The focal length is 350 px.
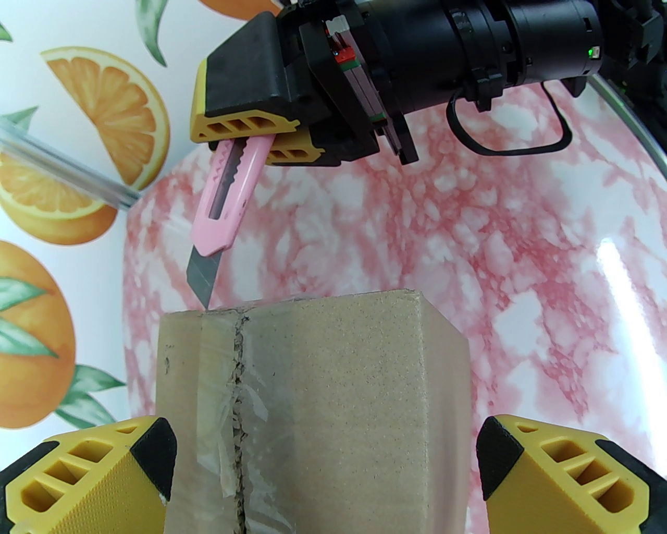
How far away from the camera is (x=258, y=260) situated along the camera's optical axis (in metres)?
0.372

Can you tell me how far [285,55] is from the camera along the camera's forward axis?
0.395ft

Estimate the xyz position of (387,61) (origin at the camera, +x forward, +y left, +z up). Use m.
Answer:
(0.110, -0.023, 0.076)

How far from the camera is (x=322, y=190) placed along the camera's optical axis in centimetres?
35.7

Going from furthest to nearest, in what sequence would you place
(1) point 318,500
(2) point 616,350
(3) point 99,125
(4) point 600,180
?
(3) point 99,125, (4) point 600,180, (2) point 616,350, (1) point 318,500

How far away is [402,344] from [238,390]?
6.8 cm

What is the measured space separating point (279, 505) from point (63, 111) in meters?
0.605

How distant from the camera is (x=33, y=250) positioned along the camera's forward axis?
1.286 feet

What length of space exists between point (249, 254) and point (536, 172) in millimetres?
301

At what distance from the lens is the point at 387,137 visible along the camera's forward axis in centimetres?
15.6

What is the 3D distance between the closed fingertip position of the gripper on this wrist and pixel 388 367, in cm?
3.2

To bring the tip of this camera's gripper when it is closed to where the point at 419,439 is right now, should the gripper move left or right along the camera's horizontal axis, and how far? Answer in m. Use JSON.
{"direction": "right", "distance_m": 0.034}

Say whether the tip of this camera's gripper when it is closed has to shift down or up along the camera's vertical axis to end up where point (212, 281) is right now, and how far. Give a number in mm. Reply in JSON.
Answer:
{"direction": "up", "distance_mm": 40}

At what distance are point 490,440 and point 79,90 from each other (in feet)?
2.014

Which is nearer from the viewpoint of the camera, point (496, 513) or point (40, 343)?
point (496, 513)

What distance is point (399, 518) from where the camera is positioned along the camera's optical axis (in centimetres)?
8.8

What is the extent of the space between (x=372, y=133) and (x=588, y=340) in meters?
0.213

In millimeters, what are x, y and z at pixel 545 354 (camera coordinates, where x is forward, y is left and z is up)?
(212, -162, -63)

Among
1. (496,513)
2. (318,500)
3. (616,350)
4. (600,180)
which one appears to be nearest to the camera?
(496,513)

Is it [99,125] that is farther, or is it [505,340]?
[99,125]

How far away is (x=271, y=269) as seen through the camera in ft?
1.178

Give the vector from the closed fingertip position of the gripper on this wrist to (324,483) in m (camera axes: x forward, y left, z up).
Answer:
(0.011, -0.005, -0.027)

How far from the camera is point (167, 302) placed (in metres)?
0.436

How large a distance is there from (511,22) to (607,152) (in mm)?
221

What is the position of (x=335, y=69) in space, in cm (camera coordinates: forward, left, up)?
(9.9, -0.4, 6.4)

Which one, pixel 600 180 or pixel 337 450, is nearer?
pixel 337 450

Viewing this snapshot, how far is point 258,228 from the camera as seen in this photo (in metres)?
0.386
